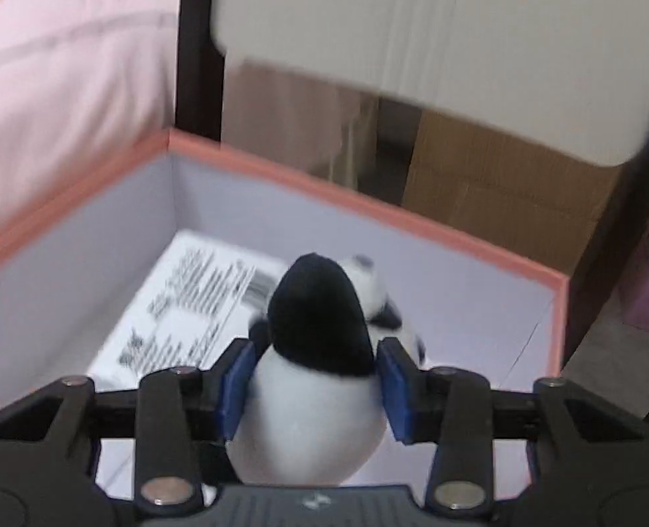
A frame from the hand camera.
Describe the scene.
A black gripper with blue pads holds a black-and-white plush toy over an open box with salmon-pink edges. A white item with printed text and a barcode lies in the box. Pink fabric is at the left, with a pale panel and something brown in the background.
By what amount is the spot near <194, 309> deeper than the small black-and-white plush panda near <314, 335>? No need to be exact. Don't use digits.
seven inches
Point <237, 105> — depth? No need to be exact. Don't use digits.
seventeen inches
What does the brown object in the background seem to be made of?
Probably cardboard
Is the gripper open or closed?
Partly closed, around a soft toy
